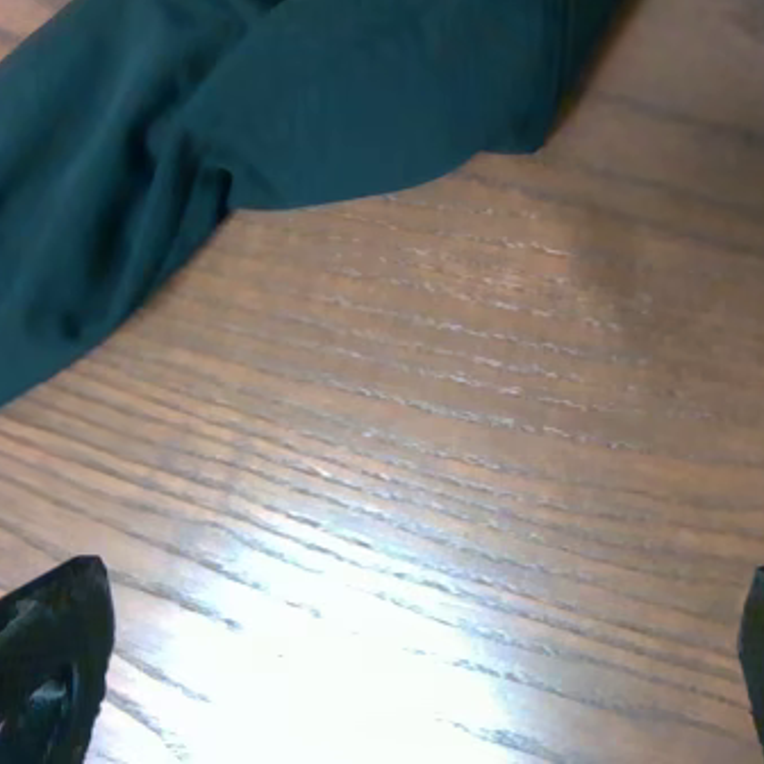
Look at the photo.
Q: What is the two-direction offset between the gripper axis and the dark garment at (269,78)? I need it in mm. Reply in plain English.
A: The sideways and vertical offset from the gripper's axis to the dark garment at (269,78) is 47 millimetres to the left and 55 millimetres up.
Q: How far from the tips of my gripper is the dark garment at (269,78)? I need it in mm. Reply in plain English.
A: Measured at the fingertips, my distance to the dark garment at (269,78) is 170 millimetres.
